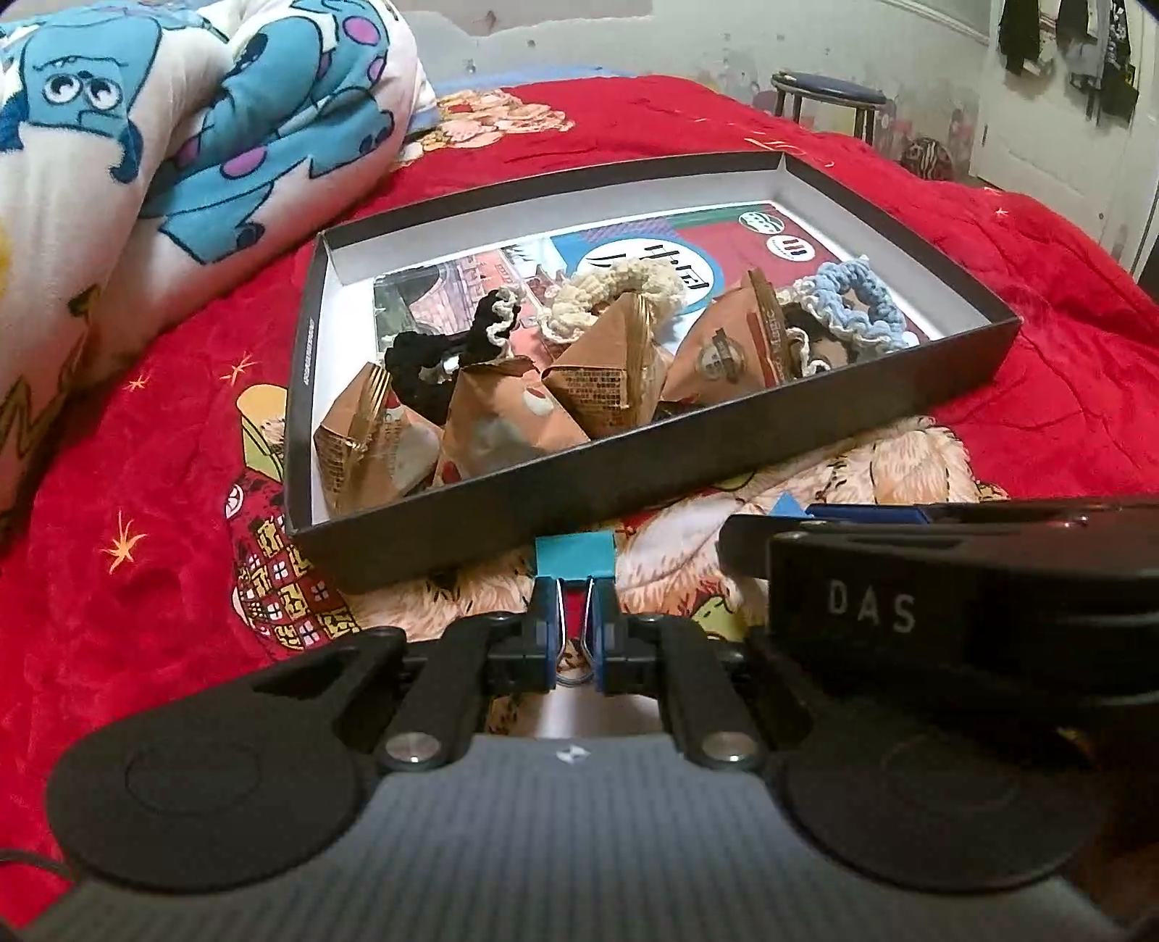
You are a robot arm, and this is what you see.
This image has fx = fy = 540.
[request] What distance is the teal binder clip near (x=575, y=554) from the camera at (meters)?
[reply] Maybe 0.17 meters.
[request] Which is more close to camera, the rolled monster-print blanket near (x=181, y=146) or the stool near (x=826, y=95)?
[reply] The rolled monster-print blanket is in front.
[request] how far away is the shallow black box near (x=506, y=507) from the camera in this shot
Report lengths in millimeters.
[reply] Depth: 160 millimeters.
